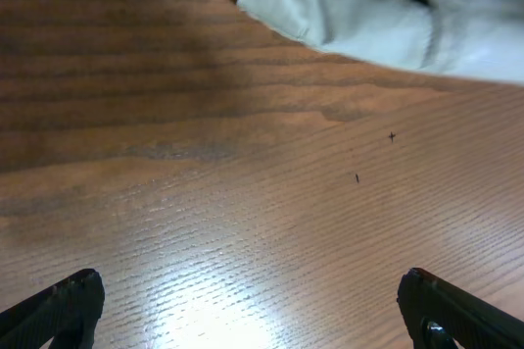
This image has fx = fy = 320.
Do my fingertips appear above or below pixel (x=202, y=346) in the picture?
above
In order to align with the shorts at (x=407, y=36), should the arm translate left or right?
right
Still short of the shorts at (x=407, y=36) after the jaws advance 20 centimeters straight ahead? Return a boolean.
false
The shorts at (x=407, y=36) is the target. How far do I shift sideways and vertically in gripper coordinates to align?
right: 9.9 centimeters and up: 6.2 centimeters
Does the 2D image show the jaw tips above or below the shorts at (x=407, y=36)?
below
